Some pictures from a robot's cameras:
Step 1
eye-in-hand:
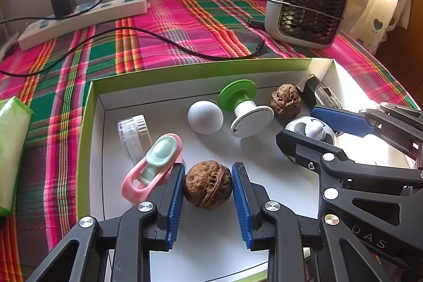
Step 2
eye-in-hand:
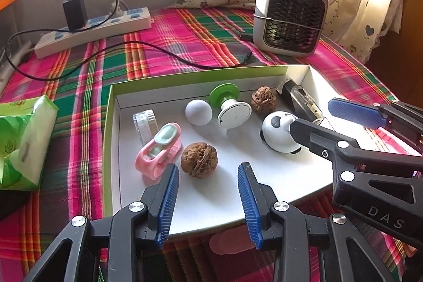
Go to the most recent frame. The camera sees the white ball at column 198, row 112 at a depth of 18cm.
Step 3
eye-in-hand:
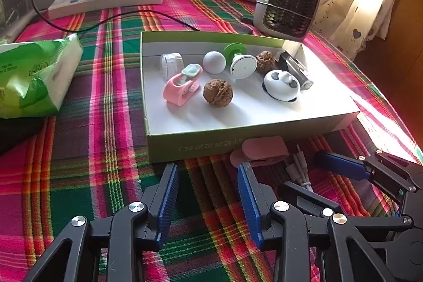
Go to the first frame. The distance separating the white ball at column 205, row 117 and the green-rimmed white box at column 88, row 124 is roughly 8cm.
